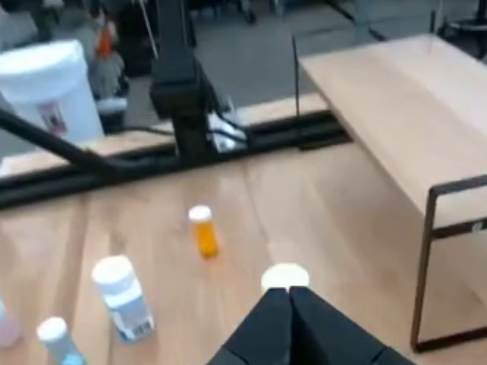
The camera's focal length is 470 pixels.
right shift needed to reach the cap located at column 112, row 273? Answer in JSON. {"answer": false}
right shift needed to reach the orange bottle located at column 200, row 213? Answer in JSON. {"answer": false}
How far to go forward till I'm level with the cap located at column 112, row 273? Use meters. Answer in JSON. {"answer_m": 0.314}
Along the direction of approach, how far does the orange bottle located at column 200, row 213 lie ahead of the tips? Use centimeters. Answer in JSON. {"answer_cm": 42.6}
